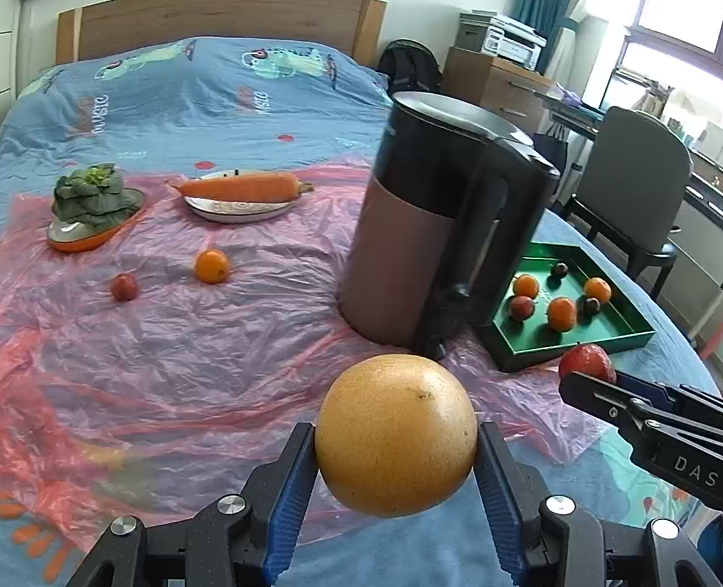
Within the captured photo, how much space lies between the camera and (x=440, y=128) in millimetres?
261

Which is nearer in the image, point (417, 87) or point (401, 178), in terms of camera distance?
point (401, 178)

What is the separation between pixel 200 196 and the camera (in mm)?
528

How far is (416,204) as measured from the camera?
11.91 inches

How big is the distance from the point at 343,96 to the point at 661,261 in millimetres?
1352

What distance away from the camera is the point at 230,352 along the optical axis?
33.7 centimetres

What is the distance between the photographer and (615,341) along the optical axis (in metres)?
0.414

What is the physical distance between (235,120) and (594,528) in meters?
1.109

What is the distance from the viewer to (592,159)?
116.0cm

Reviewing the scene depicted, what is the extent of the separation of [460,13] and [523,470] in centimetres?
232.4

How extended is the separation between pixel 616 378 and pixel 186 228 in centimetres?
51.8

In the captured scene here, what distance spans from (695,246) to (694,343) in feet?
1.537

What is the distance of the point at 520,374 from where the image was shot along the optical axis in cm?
36.6

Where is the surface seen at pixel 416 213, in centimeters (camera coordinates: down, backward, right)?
(-6.6, -30.6, 4.4)

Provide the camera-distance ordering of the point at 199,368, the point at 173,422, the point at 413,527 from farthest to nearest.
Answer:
the point at 199,368
the point at 173,422
the point at 413,527

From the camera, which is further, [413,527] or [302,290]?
[302,290]

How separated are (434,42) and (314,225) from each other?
1.845m

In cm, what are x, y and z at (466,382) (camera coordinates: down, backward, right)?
(8.5, -34.5, 10.1)

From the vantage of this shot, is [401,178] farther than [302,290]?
No

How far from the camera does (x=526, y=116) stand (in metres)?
1.792

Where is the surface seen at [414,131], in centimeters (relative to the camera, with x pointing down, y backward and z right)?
(-12.7, -27.4, 3.9)

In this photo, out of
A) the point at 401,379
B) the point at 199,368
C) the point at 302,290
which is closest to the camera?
the point at 401,379

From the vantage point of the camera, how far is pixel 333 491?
0.326 feet
